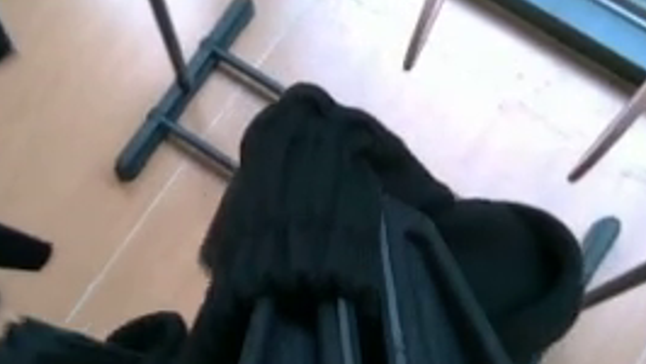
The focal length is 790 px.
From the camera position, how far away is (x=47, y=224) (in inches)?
52.74

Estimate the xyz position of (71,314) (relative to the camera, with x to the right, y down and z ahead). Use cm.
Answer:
(-42.2, 22.3, 129.4)

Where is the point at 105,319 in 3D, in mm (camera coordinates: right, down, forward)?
(-364, 231, 1293)

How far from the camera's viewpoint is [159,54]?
1.441 m

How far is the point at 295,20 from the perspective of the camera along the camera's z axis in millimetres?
1460

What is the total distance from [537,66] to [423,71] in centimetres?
20.2

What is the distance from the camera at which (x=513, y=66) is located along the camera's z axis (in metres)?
1.432

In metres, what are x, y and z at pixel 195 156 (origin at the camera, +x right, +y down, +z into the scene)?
(-0.224, -0.042, 1.385)

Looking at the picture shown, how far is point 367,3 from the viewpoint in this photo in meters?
1.470

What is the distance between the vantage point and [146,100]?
1.415m

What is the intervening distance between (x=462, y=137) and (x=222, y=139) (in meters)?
0.419

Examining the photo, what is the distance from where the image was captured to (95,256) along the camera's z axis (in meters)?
1.326

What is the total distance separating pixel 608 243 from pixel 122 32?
927 millimetres

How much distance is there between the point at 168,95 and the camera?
139.0 cm

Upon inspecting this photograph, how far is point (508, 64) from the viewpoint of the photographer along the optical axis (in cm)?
143.4

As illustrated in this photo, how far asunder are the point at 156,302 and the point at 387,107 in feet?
1.713
